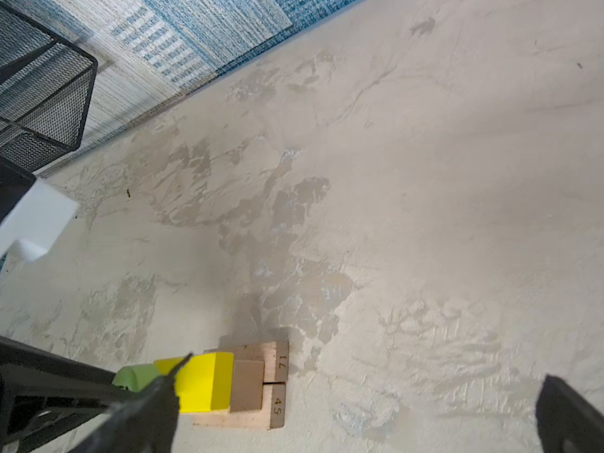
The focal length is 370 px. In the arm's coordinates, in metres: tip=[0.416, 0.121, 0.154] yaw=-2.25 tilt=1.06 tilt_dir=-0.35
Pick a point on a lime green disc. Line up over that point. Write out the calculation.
Lime green disc: pixel (135, 376)
Going straight down, the gripper lands at: (481, 404)
Error right in the picture ≈ -0.175 m
Error up in the picture ≈ 0.015 m
Picture right, in the arm's axes = (cos(yaw), sin(yaw)) = (cos(-2.25), sin(-2.25)) = (-0.628, -0.778)
Picture up, in the arm's axes = (-sin(yaw), cos(yaw)) = (0.778, -0.628)
Move = error right × picture right + error up × picture up = -0.175 × (-0.628, -0.778) + 0.015 × (0.778, -0.628) = (0.122, 0.127) m
Goal = tip + move = (0.416, 0.121) + (0.122, 0.127) = (0.538, 0.248) m
Length of the move = √(0.122² + 0.127²) = 0.176 m
Lined up already (within 0.02 m)? 0.176 ≥ 0.02, so no
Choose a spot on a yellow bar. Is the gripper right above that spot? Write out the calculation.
Yellow bar: pixel (206, 383)
Going straight down, the gripper lands at: (481, 404)
Error right in the picture ≈ -0.147 m
Error up in the picture ≈ 0.011 m
Picture right, in the arm's axes = (cos(yaw), sin(yaw)) = (cos(-2.25), sin(-2.25)) = (-0.628, -0.778)
Picture up, in the arm's axes = (-sin(yaw), cos(yaw)) = (0.778, -0.628)
Move = error right × picture right + error up × picture up = -0.147 × (-0.628, -0.778) + 0.011 × (0.778, -0.628) = (0.101, 0.107) m
Goal = tip + move = (0.416, 0.121) + (0.101, 0.107) = (0.517, 0.228) m
Length of the move = √(0.101² + 0.107²) = 0.147 m
Lined up (within 0.02 m)? 0.147 ≥ 0.02, so no
